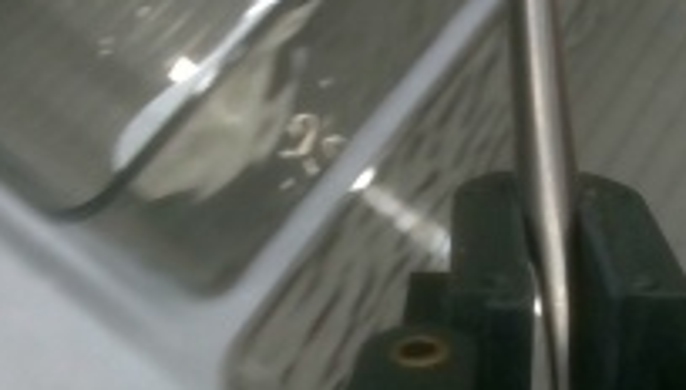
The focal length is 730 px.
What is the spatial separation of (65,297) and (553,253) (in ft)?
0.632

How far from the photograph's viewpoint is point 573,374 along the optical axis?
3.32 inches

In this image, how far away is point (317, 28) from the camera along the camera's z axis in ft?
0.624

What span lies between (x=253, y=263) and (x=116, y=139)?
6.8cm

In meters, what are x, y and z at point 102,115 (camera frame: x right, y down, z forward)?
(-0.080, -0.027, 0.266)

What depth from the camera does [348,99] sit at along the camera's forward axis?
22.3cm

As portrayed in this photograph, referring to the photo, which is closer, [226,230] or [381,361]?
[381,361]

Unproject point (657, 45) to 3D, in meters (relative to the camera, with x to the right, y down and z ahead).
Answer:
(0.106, -0.051, 0.233)

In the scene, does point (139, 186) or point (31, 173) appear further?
point (31, 173)

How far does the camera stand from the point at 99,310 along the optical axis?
0.788 ft

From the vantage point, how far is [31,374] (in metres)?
0.237

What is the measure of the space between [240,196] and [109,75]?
9.4cm

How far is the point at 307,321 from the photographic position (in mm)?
154

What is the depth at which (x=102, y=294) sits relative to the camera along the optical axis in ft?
0.794

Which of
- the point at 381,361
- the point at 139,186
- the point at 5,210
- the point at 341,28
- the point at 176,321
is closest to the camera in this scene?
the point at 381,361

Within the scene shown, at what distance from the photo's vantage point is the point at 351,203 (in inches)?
6.11

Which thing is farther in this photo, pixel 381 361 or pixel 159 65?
pixel 159 65

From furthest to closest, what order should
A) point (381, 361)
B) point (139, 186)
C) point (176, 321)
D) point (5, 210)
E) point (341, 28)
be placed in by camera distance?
point (5, 210), point (176, 321), point (341, 28), point (139, 186), point (381, 361)

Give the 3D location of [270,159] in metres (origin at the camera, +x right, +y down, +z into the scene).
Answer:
(-0.019, -0.010, 0.208)

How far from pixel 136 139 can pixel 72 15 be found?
0.061m

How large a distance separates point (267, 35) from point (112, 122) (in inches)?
4.22

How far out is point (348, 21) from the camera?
19.9 centimetres
